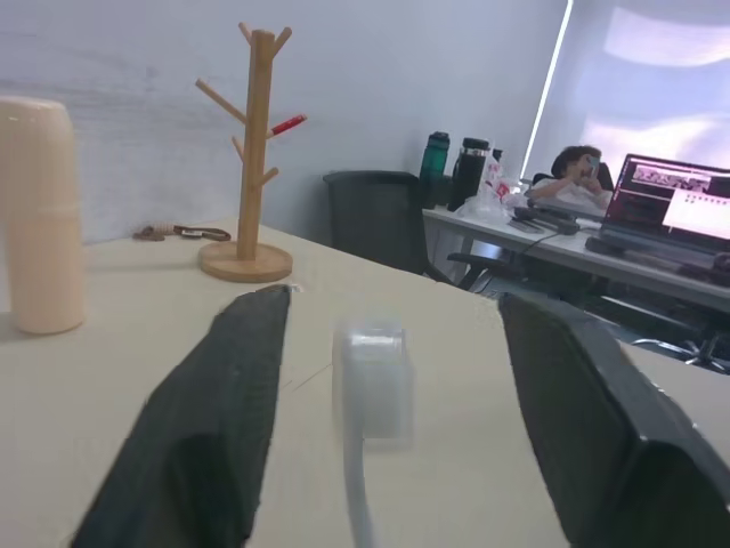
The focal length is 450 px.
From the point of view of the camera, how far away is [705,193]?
1260 millimetres

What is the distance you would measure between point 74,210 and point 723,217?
1533 millimetres

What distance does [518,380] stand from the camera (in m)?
0.09

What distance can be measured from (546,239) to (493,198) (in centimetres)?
24.8

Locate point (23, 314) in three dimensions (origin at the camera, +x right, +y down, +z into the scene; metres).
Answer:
(-0.295, 0.034, 0.383)

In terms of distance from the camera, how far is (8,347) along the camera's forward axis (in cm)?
36.3

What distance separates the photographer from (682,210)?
129.3 cm

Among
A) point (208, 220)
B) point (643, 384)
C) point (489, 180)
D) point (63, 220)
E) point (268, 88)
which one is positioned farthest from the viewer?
point (489, 180)

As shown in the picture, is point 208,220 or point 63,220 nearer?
point 63,220

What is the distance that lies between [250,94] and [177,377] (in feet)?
1.75

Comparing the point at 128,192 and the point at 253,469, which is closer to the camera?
the point at 253,469

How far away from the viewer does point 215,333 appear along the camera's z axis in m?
0.08

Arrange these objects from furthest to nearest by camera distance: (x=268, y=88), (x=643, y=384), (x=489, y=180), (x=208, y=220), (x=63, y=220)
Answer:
(x=489, y=180), (x=208, y=220), (x=268, y=88), (x=63, y=220), (x=643, y=384)

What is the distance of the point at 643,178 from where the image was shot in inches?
52.38

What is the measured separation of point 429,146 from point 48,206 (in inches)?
46.39

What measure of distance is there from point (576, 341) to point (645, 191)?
1522mm

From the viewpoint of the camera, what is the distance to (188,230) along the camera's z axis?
693mm

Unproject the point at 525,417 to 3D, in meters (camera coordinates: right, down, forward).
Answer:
(0.031, 0.028, 0.087)

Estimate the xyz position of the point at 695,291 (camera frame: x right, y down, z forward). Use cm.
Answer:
(83.8, 4.1, 112.5)

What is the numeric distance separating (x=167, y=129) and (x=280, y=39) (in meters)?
0.22

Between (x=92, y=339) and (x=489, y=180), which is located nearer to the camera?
(x=92, y=339)

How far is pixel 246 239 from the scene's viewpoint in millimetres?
610

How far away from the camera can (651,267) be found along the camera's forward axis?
47.66 inches
